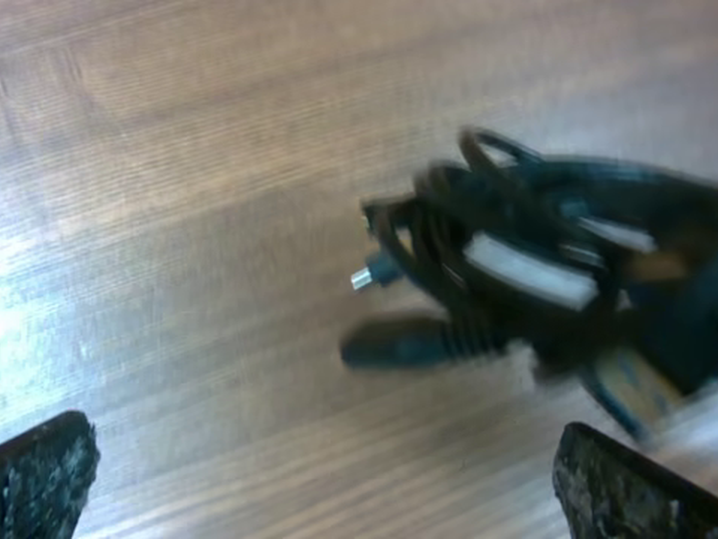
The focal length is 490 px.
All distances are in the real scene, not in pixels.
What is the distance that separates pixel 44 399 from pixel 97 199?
3.97 inches

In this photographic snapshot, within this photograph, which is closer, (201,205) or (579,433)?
(579,433)

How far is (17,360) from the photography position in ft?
0.733

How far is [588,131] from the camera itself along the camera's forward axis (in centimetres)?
30.3

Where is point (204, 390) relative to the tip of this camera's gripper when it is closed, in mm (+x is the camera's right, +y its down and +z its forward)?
(-73, 28, 149)

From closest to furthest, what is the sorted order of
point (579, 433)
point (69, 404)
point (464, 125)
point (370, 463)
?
1. point (579, 433)
2. point (69, 404)
3. point (370, 463)
4. point (464, 125)

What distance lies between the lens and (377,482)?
10.40 inches

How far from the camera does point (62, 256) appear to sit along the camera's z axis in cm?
23.0

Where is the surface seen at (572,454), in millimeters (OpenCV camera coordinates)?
(40, 35, 92)

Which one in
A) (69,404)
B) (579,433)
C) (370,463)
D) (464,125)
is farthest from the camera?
(464,125)

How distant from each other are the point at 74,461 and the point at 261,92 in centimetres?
21.5

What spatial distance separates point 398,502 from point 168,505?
122 mm

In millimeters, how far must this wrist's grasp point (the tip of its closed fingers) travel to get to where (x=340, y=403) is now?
170

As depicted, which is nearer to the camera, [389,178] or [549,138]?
[389,178]

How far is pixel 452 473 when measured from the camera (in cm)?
27.5

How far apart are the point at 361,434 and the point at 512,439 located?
0.090 metres

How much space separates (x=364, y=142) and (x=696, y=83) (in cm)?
22.8

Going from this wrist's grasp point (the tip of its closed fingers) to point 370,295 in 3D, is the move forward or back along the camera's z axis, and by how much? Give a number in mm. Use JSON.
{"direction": "forward", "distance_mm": 172}

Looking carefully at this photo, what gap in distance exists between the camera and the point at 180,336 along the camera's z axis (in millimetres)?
242

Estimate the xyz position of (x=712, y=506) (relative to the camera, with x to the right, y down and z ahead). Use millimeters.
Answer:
(46, 31, 65)

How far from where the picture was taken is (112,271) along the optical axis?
0.235 meters

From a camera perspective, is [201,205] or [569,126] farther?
[569,126]

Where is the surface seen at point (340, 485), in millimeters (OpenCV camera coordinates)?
(-10, 116, 259)

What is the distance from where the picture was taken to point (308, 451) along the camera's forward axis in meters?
0.256

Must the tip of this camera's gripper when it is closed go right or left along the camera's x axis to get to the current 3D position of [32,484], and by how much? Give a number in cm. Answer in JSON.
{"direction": "left", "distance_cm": 4.5}

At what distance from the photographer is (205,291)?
0.246 m

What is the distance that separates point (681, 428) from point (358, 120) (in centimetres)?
27.5
